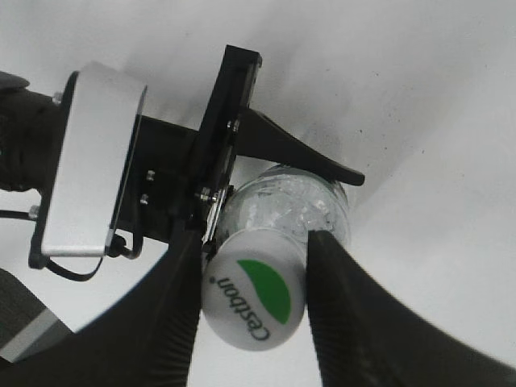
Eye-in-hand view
Operator: What's the distance between the gripper's fingertips and the cap at (254, 301)?
Robot: 18 millimeters
